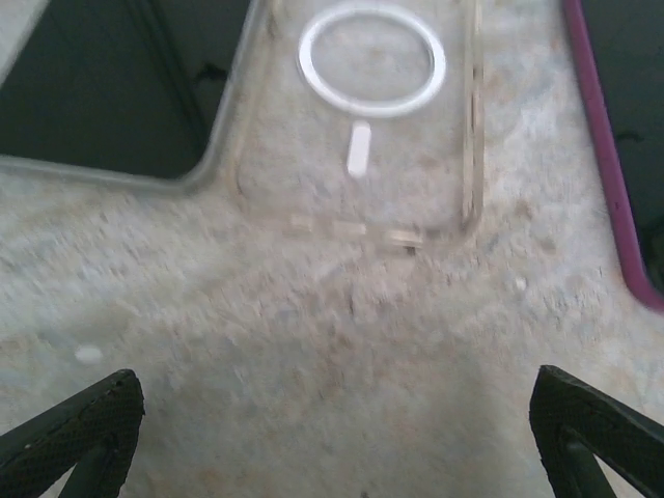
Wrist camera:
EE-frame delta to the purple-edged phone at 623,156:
95mm right; 40mm up; 63mm forward
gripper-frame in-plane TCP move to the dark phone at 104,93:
73mm left; 59mm up
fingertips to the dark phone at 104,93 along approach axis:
65mm
